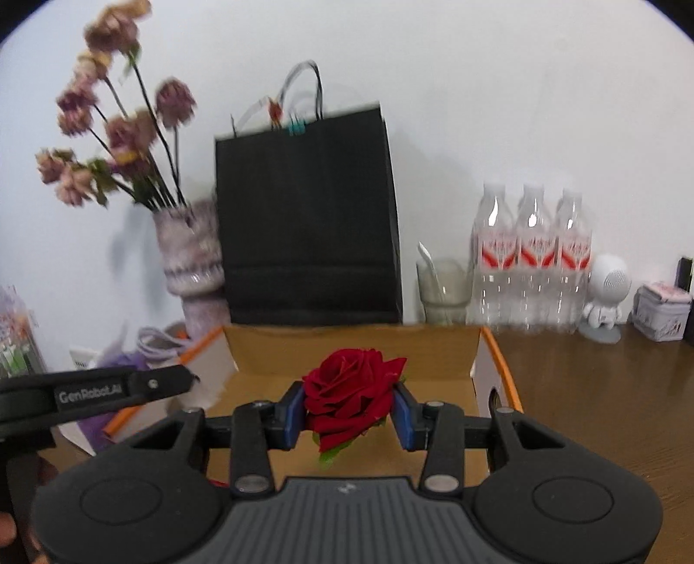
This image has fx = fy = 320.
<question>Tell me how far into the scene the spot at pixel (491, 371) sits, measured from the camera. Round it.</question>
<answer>roughly 0.29 meters</answer>
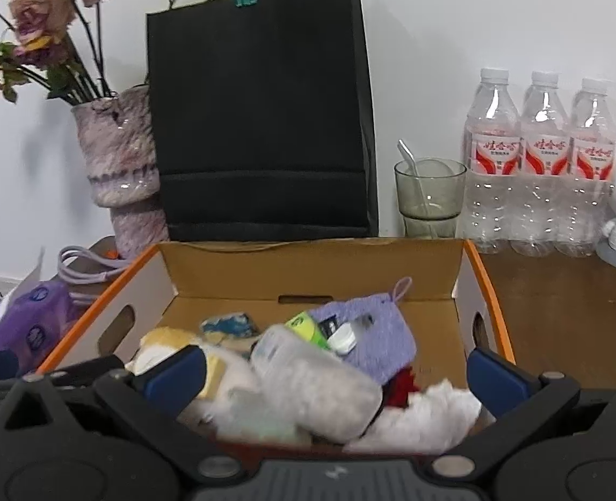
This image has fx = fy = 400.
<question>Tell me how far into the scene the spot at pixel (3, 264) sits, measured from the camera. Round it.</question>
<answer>roughly 0.90 meters</answer>
